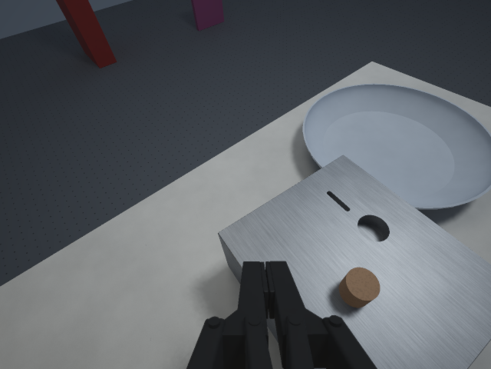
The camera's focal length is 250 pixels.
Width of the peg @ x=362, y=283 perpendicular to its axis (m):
0.02 m
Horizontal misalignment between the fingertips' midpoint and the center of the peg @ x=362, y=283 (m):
0.06 m
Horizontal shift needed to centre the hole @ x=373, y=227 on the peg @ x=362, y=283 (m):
0.06 m
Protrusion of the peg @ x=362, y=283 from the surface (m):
0.02 m
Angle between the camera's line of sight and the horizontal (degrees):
52 degrees
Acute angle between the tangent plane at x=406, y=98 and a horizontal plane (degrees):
46 degrees
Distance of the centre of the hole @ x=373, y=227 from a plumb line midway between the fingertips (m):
0.10 m
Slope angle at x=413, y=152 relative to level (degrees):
0 degrees
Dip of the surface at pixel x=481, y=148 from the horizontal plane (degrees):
47 degrees
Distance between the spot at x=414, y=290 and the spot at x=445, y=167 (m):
0.24 m
